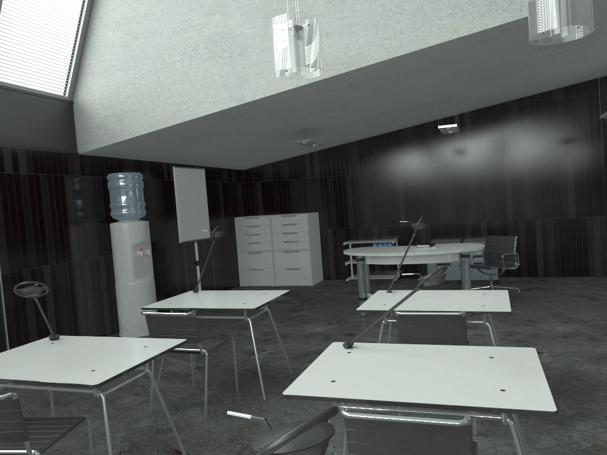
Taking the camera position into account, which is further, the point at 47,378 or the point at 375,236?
the point at 375,236

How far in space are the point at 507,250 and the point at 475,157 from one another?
6.08ft

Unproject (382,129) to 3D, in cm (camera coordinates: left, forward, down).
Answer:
(-121, 804, -150)

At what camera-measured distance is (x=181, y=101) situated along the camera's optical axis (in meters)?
5.08

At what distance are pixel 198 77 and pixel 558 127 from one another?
5.42 meters

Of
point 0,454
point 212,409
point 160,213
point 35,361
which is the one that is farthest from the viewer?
point 160,213

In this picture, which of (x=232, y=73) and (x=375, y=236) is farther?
(x=375, y=236)

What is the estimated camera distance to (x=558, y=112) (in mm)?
7662

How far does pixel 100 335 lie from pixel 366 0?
4308mm

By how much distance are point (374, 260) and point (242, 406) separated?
2.73 meters

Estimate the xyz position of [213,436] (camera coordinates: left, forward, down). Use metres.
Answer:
(0.53, 3.11, 1.24)

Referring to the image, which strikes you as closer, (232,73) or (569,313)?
(232,73)

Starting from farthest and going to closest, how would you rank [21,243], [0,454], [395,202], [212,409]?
1. [395,202]
2. [21,243]
3. [212,409]
4. [0,454]

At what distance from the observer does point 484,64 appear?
531 centimetres

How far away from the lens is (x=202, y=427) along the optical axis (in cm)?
325

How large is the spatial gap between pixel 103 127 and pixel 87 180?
0.63 m

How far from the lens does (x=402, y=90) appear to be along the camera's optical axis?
570 cm

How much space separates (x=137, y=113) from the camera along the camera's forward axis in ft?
17.2

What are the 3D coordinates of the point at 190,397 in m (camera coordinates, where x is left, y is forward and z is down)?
(0.81, 3.76, 1.22)

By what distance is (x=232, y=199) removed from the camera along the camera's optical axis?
29.0 ft

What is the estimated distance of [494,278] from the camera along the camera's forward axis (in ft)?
24.7

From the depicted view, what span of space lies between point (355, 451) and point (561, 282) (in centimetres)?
668

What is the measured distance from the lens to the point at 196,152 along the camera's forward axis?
22.2ft
